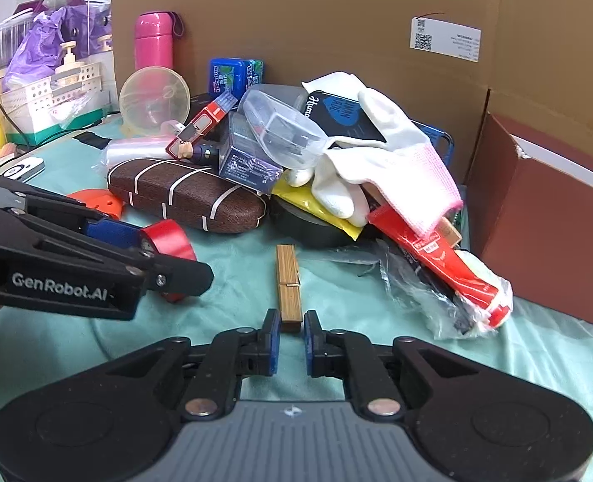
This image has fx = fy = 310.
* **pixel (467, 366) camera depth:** 2.7 inches
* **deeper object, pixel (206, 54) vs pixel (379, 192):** pixel (206, 54)
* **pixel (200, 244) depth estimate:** 8.7 inches
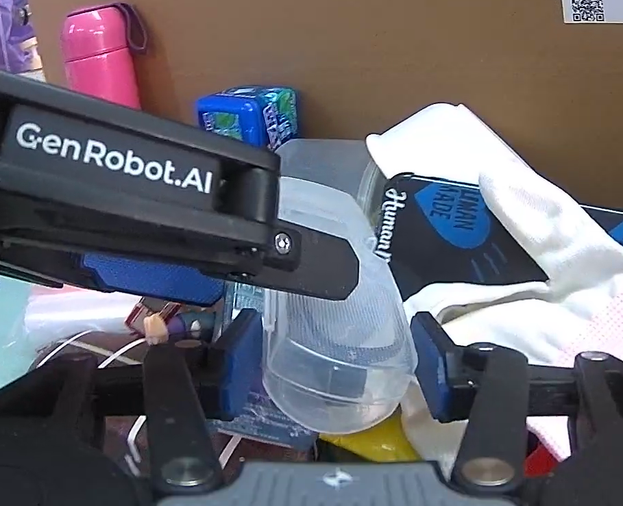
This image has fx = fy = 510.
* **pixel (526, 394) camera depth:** 3.1 inches
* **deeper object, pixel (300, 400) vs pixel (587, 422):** pixel (300, 400)
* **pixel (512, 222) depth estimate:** 7.3 inches
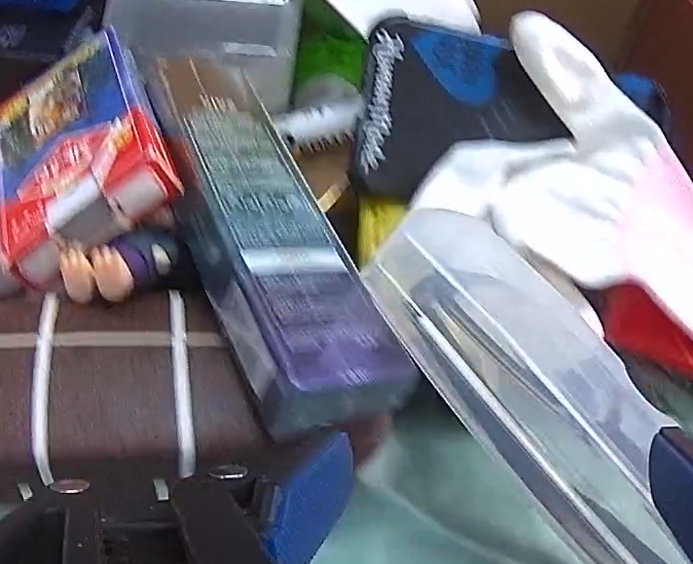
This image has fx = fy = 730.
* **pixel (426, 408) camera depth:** 9.2 inches
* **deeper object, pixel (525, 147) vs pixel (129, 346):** pixel (525, 147)
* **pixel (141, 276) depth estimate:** 7.8 inches
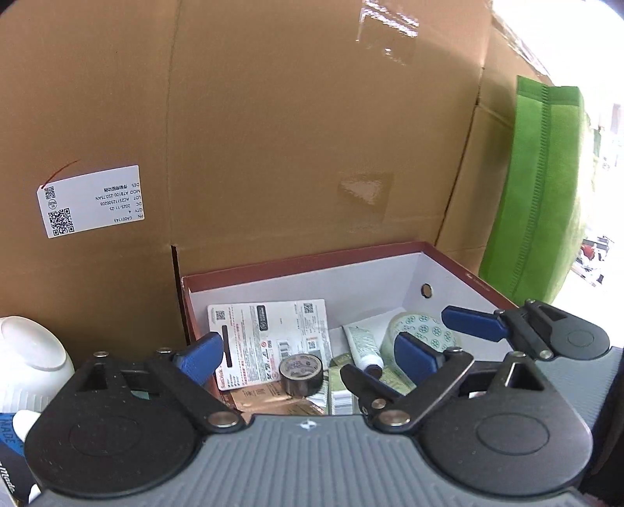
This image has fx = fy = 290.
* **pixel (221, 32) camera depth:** 5.1 inches
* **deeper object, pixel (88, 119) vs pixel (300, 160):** pixel (300, 160)
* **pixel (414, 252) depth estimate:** 13.1 inches
